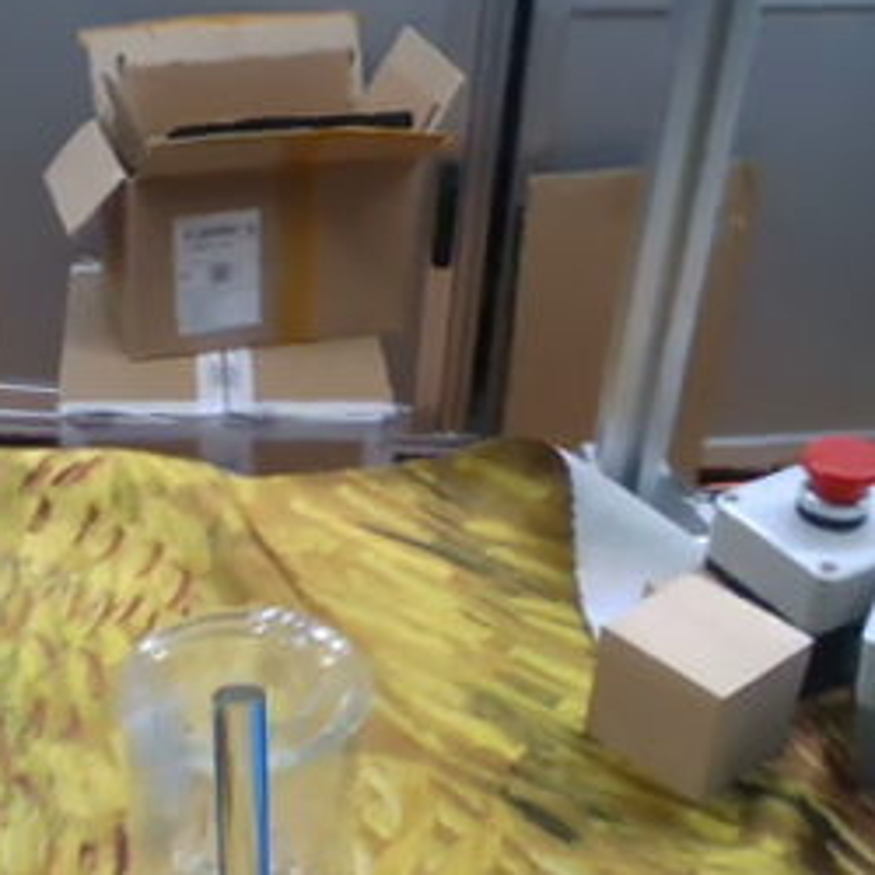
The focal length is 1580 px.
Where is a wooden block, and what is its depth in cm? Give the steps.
Pixel: (701, 663)
Edge pixels: (604, 636), (784, 738)
Size in the image = sqrt((784 - 604)^2 + (738 - 636)^2) = 207 px
Actual size: about 8.6 cm
Distance from the camera = focal length * actual size / size in the image = 1580 * 8.6 / 207 = 65.6 cm
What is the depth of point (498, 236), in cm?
203.9
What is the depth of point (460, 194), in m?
2.025
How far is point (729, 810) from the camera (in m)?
0.629
